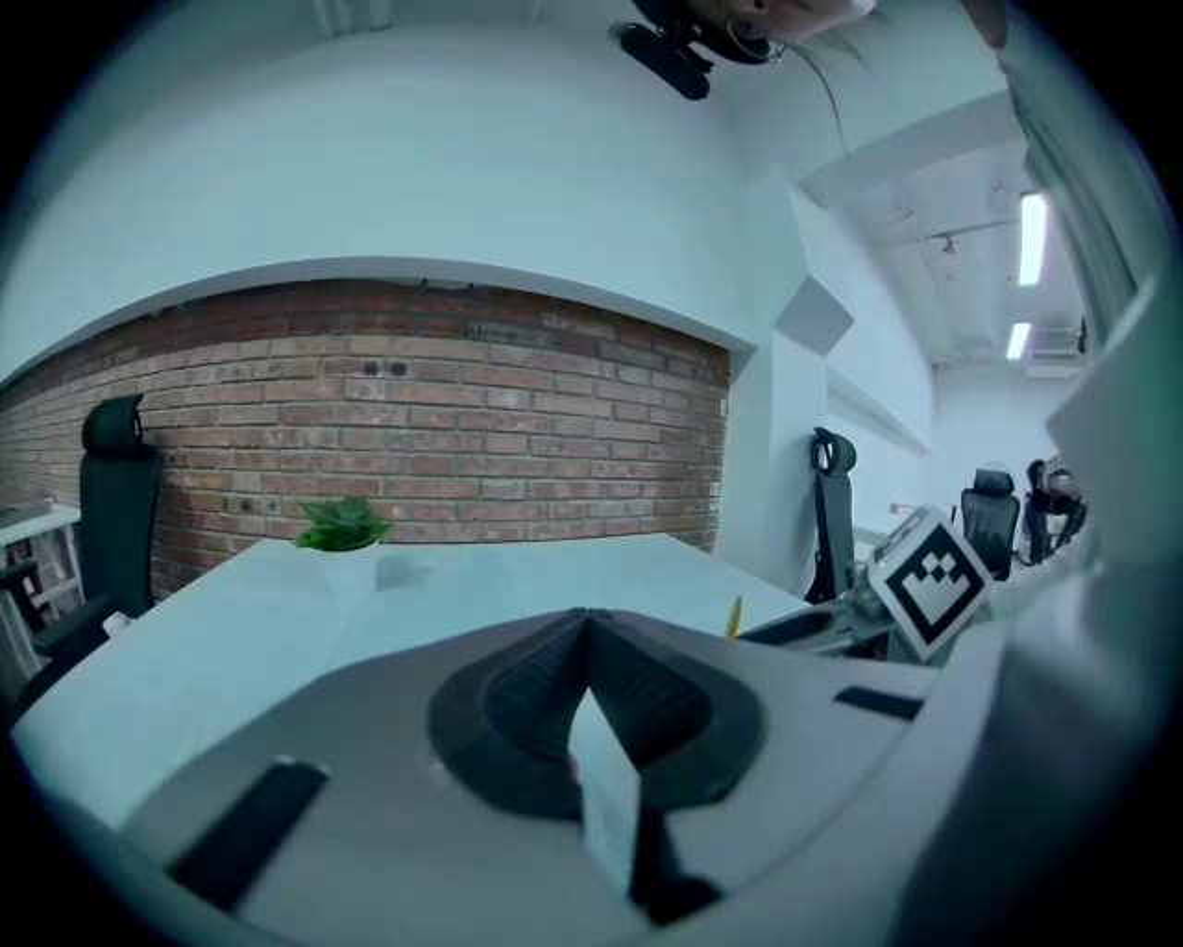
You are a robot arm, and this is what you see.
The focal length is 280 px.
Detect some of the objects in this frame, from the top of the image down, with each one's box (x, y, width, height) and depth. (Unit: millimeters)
1. black office chair: [806, 427, 52, 178], 715 mm
2. green potted plant: [294, 498, 98, 99], 349 mm

